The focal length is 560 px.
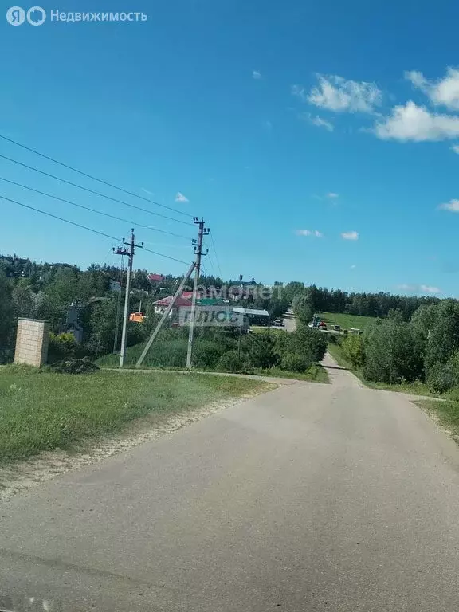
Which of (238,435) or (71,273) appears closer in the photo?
(238,435)

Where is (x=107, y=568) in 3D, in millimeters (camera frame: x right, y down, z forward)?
(-923, 1982, 4211)

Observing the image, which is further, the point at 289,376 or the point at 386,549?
the point at 289,376

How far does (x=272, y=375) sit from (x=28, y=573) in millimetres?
29581

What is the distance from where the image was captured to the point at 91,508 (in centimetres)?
562

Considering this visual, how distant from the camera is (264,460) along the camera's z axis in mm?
8508

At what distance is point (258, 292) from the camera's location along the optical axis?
4491cm

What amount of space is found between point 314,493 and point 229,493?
3.59 ft

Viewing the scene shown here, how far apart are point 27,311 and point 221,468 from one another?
55382 millimetres

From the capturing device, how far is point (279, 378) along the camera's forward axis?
31625 millimetres

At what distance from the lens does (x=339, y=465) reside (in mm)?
8625

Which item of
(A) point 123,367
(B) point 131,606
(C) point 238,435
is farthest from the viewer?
(A) point 123,367

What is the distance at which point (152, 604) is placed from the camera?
12.2 ft

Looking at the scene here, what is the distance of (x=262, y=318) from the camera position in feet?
184

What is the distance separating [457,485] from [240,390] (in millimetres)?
12018

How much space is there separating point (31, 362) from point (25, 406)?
1593 cm

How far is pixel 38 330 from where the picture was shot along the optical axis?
26000 mm

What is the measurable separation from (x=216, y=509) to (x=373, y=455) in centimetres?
466

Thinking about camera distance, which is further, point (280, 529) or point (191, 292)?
point (191, 292)

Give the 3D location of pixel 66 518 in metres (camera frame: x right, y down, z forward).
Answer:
(-1.54, 2.00, 5.27)

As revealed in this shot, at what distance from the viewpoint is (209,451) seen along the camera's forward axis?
886cm

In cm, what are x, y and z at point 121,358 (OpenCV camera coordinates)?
(-722, 354, 3731)

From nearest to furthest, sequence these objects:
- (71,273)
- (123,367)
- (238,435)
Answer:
(238,435)
(123,367)
(71,273)
